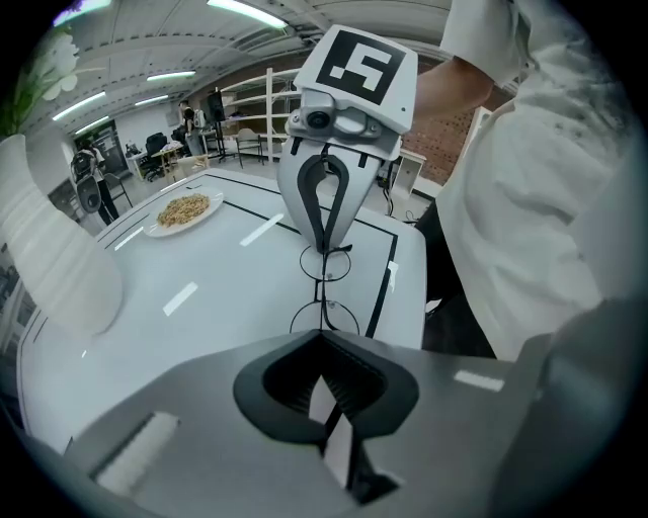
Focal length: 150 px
Point (307,341) appears at a camera distance of 9 cm.
Measured from the camera, point (256,141) sits behind point (249,183) by 243 cm.
Seen from the camera, point (439,172) lies at a depth of 210 cm.
The depth at point (314,294) is 14 cm.
The distance from point (249,183) to point (183,328) is 30 cm.
